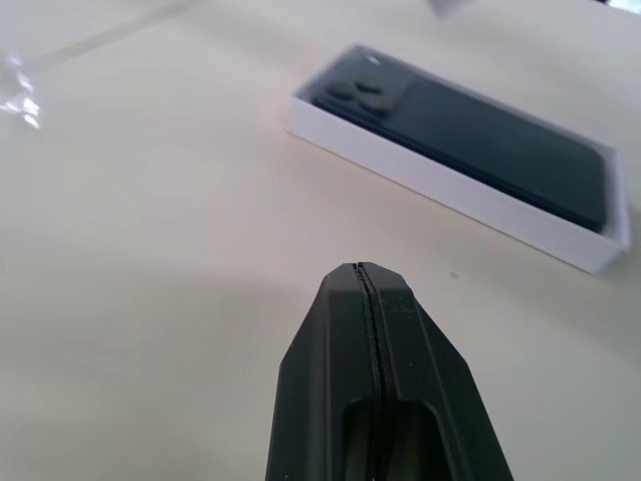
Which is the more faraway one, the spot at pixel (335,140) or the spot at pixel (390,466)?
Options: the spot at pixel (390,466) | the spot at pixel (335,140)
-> the spot at pixel (335,140)
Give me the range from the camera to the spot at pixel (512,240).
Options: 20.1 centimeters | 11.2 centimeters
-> 20.1 centimeters
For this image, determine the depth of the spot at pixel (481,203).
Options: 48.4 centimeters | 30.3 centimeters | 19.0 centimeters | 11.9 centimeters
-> 19.0 centimeters
